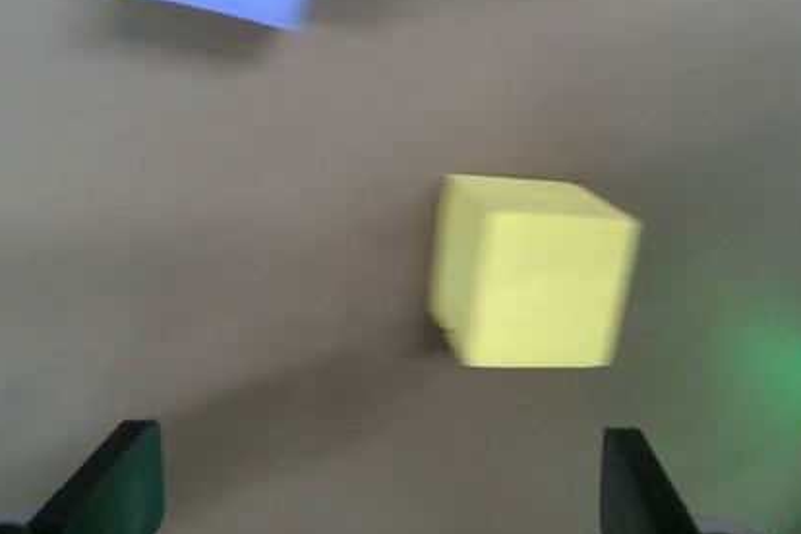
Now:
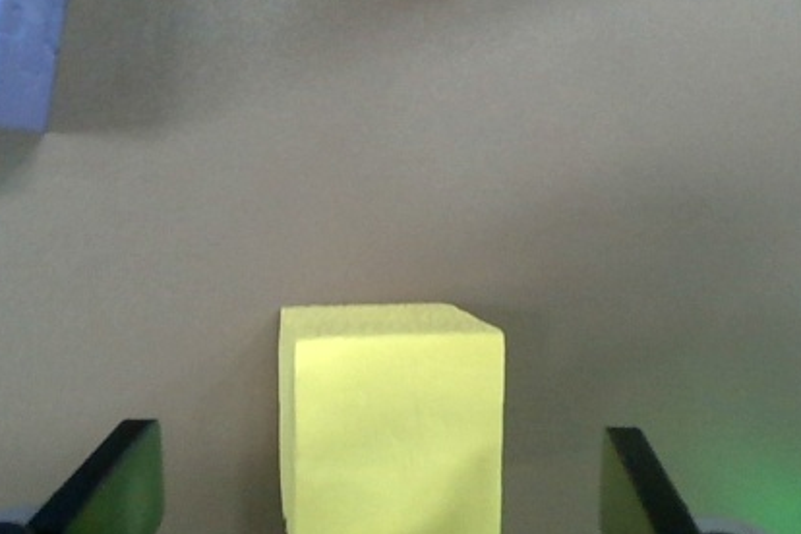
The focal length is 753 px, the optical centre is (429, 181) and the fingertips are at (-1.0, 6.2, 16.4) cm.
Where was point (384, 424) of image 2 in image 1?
[541, 277]
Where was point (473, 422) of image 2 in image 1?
[602, 282]
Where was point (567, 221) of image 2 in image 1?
[677, 127]
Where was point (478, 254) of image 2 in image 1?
[603, 146]
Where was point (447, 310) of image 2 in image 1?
[579, 192]
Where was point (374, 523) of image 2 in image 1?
[524, 342]
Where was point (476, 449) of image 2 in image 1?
[601, 301]
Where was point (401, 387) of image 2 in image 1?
[557, 253]
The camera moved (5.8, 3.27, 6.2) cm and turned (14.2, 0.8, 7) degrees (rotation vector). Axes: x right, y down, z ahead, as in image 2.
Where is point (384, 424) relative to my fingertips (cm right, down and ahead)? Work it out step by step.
In image 1: (541, 277)
Lens distortion: small
Corrected for the turn = (541, 277) rotated by (-14.2, -0.8, -7) degrees = (560, 461)
Parallax in x = 560 − 384 = 176 px
Pixels from centre = 560 − 429 = 131 px
Depth = (focal length × move right − pixels from centre × move ahead) ÷ parallax = (753 × 5.8 − 131 × 6.2) ÷ 176 = (4367.4 − 812.2) ÷ 176 = 3555.2 ÷ 176 = 20.2 cm
Right of the camera = (x − centre x) × depth ÷ focal length = (384 − 429) × 20.2 ÷ 753 = -1.2 cm
Down from the camera = (y − centre y) × depth ÷ focal length = (424 − 181) × 20.2 ÷ 753 = 6.5 cm
From the fingertips = (right, down, depth) − fingertips = (-1.2, 6.5, 20.2) − (-1.0, 6.2, 16.4) = (-0.2, 0.3, 3.8) cm
Between the fingers? no
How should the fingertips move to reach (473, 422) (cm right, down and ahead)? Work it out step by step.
In image 1: (602, 282)
Lens distortion: small
Corrected for the turn = (602, 282) rotated by (-14.2, -0.8, -7) degrees = (625, 458)
Parallax in x = 625 − 473 = 152 px
Pixels from centre = 625 − 429 = 196 px
Depth = (focal length × move right − pixels from centre × move ahead) ÷ parallax = (753 × 5.8 − 196 × 6.2) ÷ 152 = (4367.4 − 1215.2) ÷ 152 = 3152.2 ÷ 152 = 20.7 cm
Right of the camera = (x − centre x) × depth ÷ focal length = (473 − 429) × 20.7 ÷ 753 = 1.2 cm
Down from the camera = (y − centre y) × depth ÷ focal length = (422 − 181) × 20.7 ÷ 753 = 6.6 cm
From the fingertips = (right, down, depth) − fingertips = (1.2, 6.6, 20.7) − (-1.0, 6.2, 16.4) = (2.2, 0.4, 4.3) cm
Between the fingers? no
